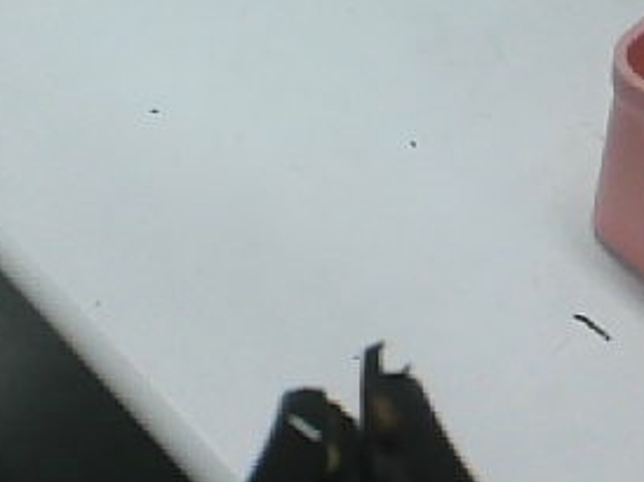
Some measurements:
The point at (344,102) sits 475 millimeters from the camera.
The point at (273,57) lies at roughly 487 millimeters from the camera.
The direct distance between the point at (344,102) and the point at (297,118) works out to 21 millimeters.
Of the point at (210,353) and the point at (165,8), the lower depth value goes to the point at (210,353).
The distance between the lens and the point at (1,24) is 494 millimeters.
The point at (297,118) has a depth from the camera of 471 millimeters.
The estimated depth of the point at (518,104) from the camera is 476 millimeters.
